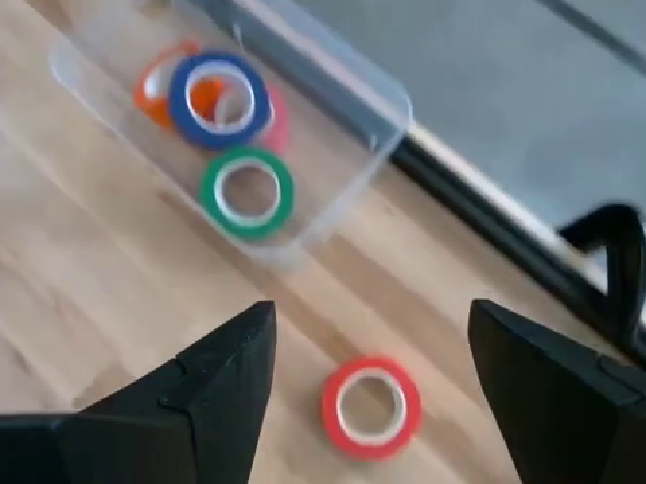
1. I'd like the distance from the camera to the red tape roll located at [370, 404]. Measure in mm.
277
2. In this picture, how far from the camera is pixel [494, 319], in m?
0.090
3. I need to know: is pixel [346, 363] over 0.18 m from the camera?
Yes
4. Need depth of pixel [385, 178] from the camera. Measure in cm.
33.6
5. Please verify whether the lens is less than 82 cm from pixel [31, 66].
Yes
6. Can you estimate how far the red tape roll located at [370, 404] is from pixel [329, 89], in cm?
22.8
